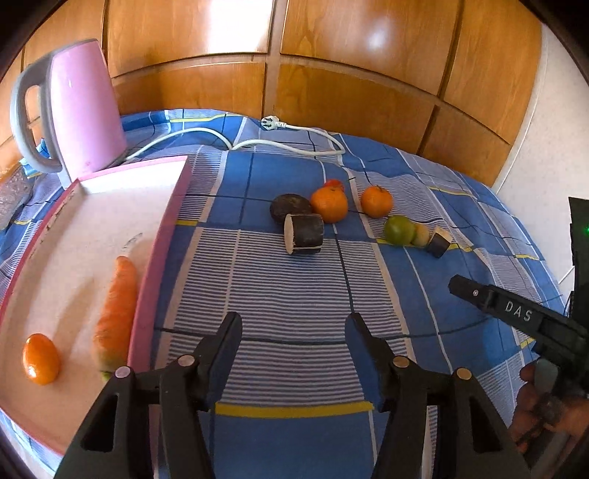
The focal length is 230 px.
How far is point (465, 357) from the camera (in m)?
0.14
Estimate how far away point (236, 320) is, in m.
0.11
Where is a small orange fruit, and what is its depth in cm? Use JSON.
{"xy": [328, 202], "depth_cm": 21.7}
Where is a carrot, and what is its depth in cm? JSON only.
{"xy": [111, 338], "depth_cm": 8.9}
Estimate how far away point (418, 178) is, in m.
0.35
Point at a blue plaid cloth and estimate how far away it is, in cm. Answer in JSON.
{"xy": [293, 413], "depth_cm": 10.8}
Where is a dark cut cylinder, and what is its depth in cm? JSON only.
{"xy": [303, 230], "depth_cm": 17.4}
